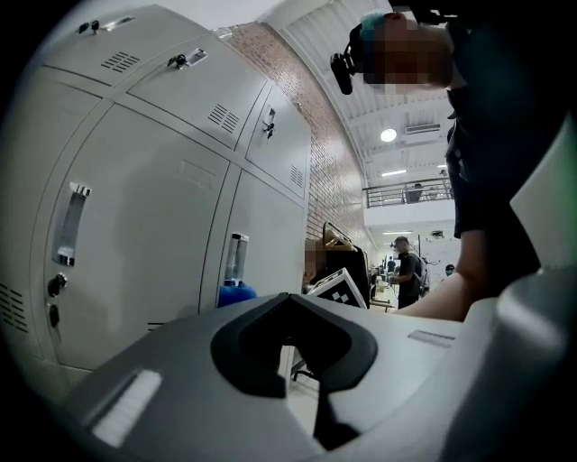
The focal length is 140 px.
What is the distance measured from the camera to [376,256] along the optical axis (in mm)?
4940

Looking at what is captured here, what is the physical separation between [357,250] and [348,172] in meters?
2.473

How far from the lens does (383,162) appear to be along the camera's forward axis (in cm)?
432.2

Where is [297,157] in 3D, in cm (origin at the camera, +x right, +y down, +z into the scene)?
(3.2, -27.3, 47.6)

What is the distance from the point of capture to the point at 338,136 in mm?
2739

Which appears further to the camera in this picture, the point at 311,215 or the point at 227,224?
the point at 311,215

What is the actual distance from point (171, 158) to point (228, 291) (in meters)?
0.239

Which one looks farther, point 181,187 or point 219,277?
point 219,277

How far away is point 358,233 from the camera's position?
3.404 m

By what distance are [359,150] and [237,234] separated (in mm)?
5270

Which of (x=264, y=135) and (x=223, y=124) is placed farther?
(x=264, y=135)

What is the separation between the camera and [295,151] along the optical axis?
0.470 m

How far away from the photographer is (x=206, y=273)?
212mm

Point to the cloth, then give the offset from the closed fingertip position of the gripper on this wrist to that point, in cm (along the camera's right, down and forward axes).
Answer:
(236,293), offset (-9.2, 4.9, 9.0)

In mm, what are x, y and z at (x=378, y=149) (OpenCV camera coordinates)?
(3227, -2916, 3970)

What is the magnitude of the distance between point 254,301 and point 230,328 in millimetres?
34

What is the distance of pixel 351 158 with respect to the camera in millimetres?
3601

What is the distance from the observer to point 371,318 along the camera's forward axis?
0.065m
